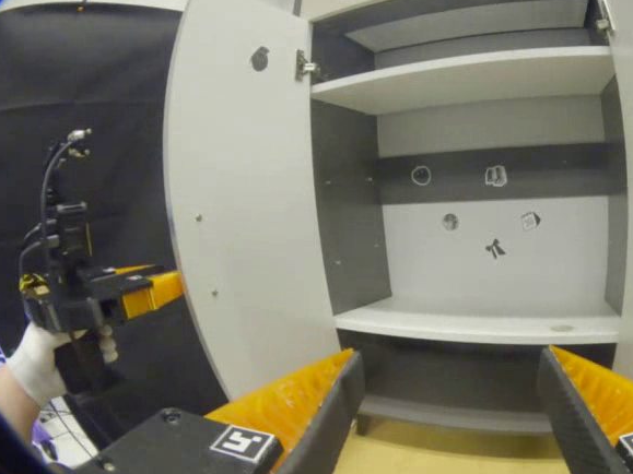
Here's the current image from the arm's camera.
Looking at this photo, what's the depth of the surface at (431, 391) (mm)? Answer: Estimated at 397 mm.
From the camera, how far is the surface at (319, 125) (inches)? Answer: It's about 14.7 in away.
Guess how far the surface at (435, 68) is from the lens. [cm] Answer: Roughly 26.3 cm from the viewpoint.
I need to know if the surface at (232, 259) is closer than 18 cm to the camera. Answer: no
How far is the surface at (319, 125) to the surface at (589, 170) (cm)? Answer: My estimate is 31.5 cm.
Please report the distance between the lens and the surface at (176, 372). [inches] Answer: Roughly 18.4 in from the viewpoint.
